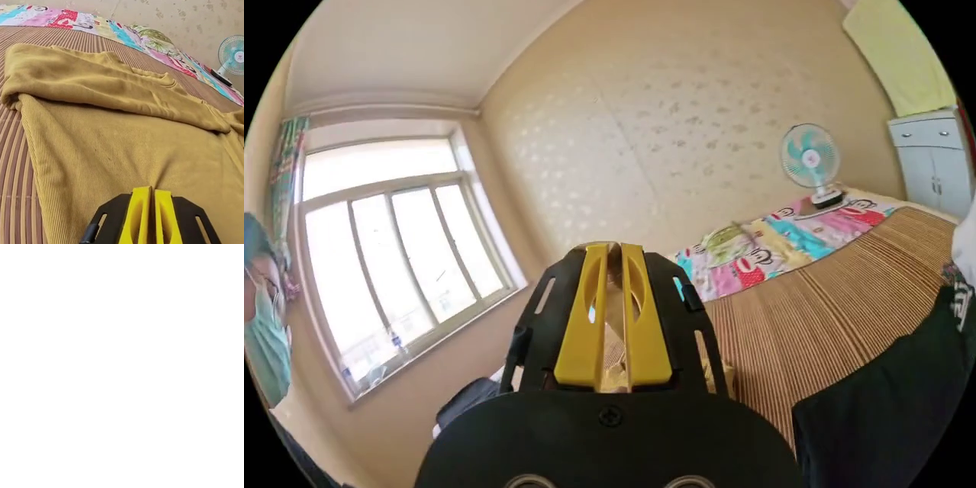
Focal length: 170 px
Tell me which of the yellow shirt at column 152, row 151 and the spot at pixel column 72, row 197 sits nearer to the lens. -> spot at pixel column 72, row 197
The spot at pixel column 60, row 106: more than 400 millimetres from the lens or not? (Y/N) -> N
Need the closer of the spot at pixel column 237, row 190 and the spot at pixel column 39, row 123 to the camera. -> spot at pixel column 39, row 123
